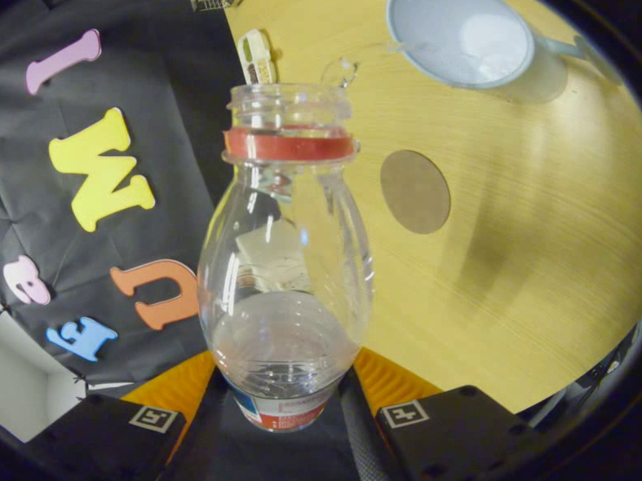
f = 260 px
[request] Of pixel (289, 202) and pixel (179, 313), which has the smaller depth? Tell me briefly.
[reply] Should be pixel (289, 202).
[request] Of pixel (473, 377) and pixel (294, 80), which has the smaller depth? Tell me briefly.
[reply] Should be pixel (473, 377).
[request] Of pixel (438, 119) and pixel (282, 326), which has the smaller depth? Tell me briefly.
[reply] Should be pixel (282, 326).
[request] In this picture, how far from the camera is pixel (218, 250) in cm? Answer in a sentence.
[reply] I'd estimate 7.3 centimeters.
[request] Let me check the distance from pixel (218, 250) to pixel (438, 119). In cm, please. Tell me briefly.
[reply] Estimated: 22.0 centimeters.
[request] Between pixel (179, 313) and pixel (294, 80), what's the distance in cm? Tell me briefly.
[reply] Looks like 85.7 centimeters.
